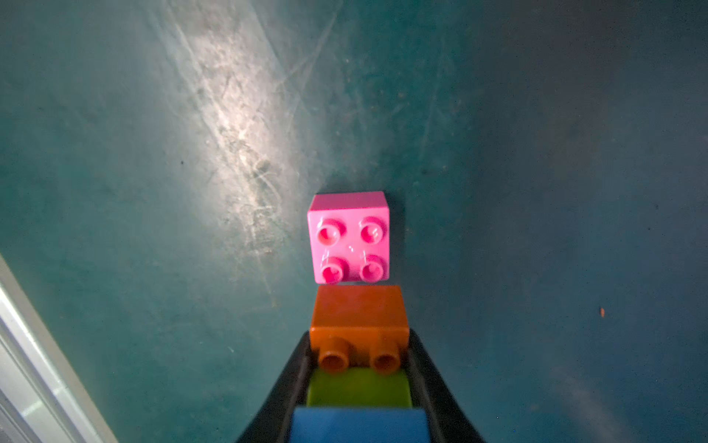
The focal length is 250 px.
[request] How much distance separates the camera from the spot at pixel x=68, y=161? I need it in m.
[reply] About 0.105 meters.
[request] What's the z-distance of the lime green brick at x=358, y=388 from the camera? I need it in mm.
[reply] Approximately 73 millimeters.
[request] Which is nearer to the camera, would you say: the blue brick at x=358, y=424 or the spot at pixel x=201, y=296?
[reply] Going with the blue brick at x=358, y=424.
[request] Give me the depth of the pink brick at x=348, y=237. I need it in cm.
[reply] Depth: 9.8 centimeters.
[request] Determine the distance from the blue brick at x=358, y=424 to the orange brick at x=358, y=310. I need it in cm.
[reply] Around 2.9 centimeters, point to point.
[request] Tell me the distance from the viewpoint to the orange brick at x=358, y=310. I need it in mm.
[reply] About 81 millimeters.
